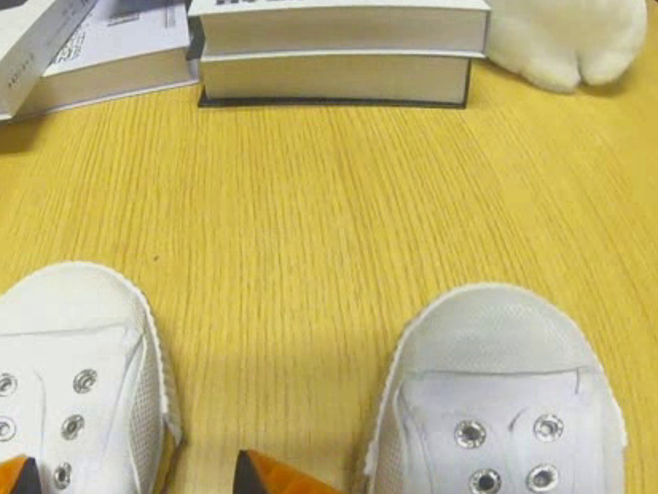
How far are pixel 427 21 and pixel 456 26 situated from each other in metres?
0.017

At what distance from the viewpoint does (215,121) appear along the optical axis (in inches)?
12.14

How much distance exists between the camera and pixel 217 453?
176 millimetres

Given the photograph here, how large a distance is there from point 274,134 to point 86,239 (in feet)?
0.418

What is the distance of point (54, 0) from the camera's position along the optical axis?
1.056 ft

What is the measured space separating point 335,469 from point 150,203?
178 mm

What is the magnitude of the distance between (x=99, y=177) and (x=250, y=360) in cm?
16.1

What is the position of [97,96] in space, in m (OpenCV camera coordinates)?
(-0.156, -0.126, 0.330)

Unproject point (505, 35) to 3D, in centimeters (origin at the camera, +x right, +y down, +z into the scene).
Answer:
(13.1, -15.5, 31.2)

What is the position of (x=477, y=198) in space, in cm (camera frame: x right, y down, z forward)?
(7.7, -2.8, 26.1)

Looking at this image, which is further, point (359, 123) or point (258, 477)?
point (359, 123)

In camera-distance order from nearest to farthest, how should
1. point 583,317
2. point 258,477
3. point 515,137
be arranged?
1. point 258,477
2. point 583,317
3. point 515,137

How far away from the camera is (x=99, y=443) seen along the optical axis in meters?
0.126

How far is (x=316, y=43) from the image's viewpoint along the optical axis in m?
0.278

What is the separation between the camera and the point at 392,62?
29.1 cm

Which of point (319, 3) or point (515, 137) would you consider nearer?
point (319, 3)

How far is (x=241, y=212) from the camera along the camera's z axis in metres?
0.256

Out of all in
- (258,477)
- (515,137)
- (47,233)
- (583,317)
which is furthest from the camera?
(515,137)

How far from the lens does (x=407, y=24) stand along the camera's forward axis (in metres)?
0.268

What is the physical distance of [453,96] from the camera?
0.312 m

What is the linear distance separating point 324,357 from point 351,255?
0.187 ft

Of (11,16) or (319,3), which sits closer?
(319,3)

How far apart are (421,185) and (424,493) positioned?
177 mm
